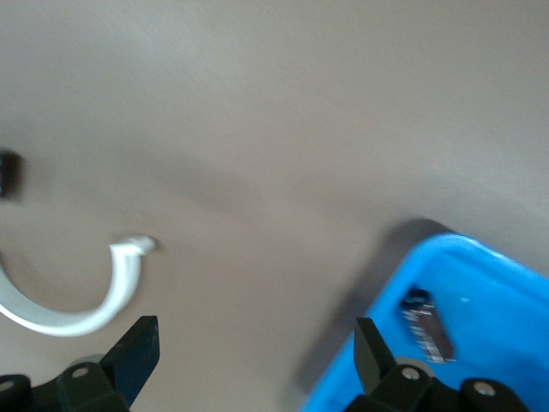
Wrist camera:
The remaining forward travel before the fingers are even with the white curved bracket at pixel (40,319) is 0.17 m.
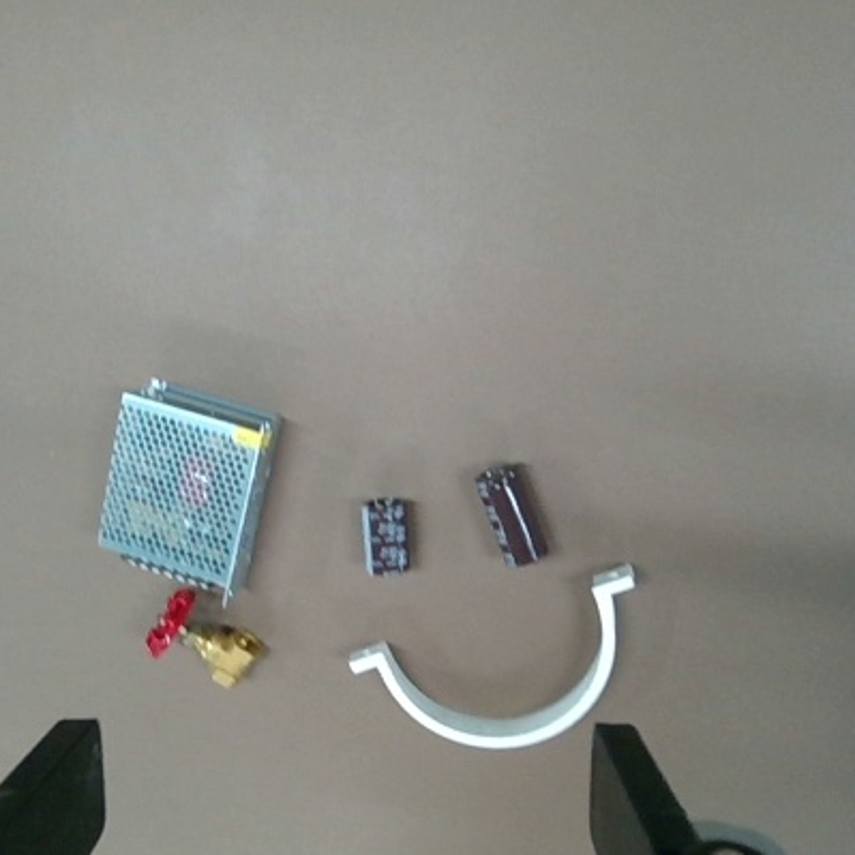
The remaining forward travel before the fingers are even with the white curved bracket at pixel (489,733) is 0.39 m.
